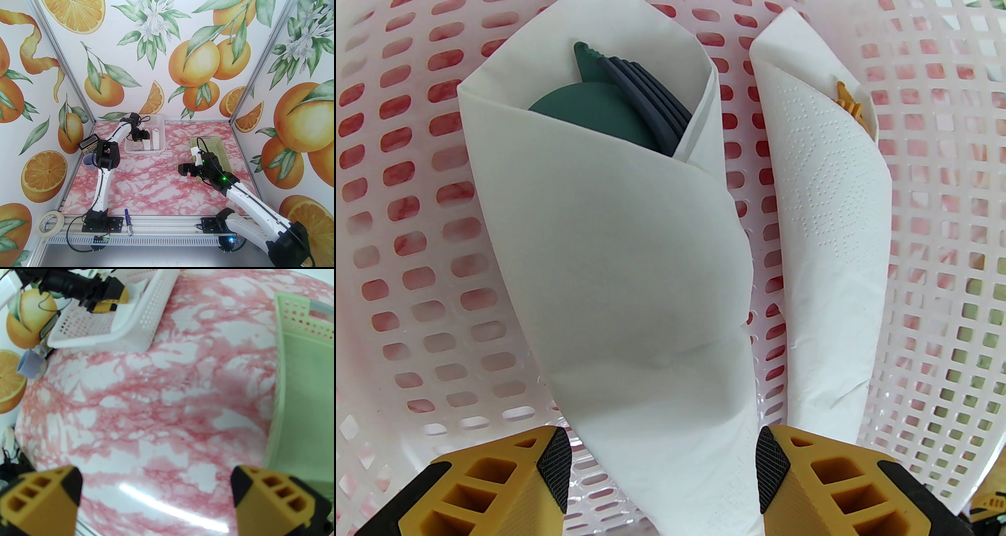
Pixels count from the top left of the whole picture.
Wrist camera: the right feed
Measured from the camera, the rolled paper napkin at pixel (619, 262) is 7 centimeters away.
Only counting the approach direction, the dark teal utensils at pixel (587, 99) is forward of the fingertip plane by 2 centimeters.
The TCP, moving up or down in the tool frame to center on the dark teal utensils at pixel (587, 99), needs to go 8 centimeters up.
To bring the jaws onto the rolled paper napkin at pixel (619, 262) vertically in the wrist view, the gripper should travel 5 centimeters up.
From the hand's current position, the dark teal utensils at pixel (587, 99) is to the left.
